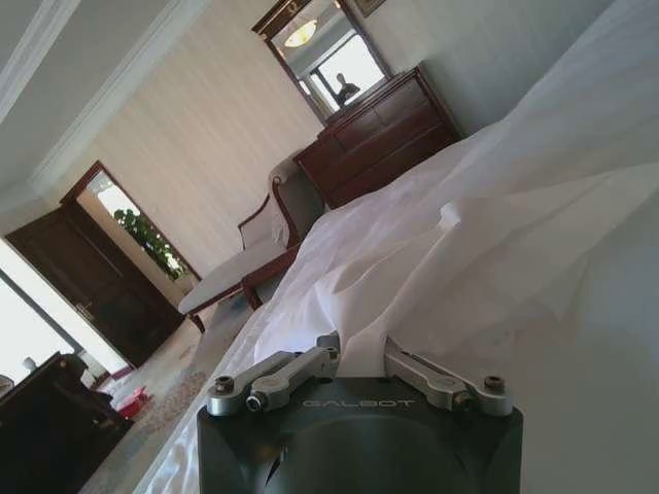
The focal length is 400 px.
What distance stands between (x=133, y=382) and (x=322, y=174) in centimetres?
297.3

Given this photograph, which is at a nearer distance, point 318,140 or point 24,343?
point 318,140

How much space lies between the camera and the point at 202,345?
3719mm

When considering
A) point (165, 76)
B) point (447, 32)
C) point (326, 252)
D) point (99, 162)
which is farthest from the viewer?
point (99, 162)

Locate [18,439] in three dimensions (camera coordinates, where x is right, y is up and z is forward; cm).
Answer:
(-203.5, -126.6, 265.5)

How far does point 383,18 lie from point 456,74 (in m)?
0.69

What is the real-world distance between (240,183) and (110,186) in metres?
1.72

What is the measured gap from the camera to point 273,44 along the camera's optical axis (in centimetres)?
322.8

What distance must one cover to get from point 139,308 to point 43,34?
10.272 ft

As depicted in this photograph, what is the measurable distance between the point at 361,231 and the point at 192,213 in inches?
136.55

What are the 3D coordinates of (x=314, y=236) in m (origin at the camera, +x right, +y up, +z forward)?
(-0.041, 0.052, 1.585)

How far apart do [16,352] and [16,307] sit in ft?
1.84

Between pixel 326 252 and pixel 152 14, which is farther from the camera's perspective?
pixel 152 14

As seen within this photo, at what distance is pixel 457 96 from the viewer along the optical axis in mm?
3099

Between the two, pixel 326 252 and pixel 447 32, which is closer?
pixel 326 252

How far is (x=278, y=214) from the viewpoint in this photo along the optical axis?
327.1cm

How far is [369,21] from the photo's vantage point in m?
3.02

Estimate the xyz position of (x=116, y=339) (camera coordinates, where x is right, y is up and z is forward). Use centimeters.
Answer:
(-236.9, -102.3, 456.7)

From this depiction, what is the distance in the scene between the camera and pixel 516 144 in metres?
0.51

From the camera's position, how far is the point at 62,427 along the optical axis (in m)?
2.89

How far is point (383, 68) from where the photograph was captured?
3.11 metres

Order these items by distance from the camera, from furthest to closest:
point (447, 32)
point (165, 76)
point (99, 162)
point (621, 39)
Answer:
point (99, 162)
point (165, 76)
point (447, 32)
point (621, 39)

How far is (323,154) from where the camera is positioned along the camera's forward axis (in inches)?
122.67
